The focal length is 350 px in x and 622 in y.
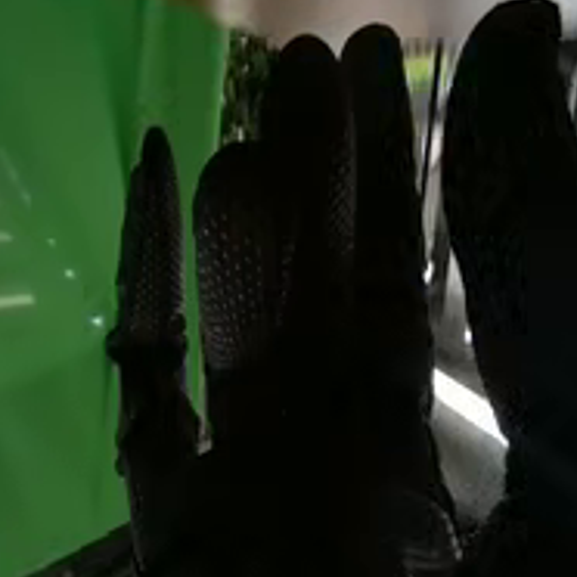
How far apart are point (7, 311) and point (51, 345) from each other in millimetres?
132

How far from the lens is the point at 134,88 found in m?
1.199

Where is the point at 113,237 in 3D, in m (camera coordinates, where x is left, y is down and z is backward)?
(0.613, -0.101, -1.209)

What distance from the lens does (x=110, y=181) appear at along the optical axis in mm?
1182

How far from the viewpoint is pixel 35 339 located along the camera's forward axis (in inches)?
42.19

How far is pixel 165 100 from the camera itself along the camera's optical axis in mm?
1285

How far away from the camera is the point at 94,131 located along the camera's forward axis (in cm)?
112.6

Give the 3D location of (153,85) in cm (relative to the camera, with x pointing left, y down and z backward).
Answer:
(48.6, -41.2, -124.4)

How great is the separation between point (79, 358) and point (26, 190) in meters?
0.343

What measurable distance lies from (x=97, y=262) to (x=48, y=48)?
0.393 m

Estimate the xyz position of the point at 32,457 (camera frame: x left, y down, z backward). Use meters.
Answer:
(0.824, 0.306, -1.106)

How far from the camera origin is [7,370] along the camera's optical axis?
103.1cm

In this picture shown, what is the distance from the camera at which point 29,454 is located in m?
1.097

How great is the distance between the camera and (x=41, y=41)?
0.990 meters

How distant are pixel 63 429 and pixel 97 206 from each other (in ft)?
1.441

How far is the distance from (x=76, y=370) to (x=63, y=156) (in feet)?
1.315

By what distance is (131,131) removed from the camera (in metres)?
1.213

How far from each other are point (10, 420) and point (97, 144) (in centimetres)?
54.9
